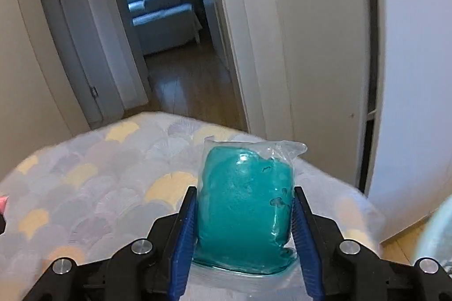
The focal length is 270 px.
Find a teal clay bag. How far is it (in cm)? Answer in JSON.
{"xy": [245, 210], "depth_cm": 10.6}
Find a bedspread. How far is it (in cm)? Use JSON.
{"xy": [93, 192], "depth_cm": 27.8}
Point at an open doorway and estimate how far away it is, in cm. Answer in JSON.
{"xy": [159, 20], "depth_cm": 328.6}
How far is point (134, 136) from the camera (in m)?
0.35
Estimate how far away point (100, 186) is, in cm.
28.6
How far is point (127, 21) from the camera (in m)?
2.12
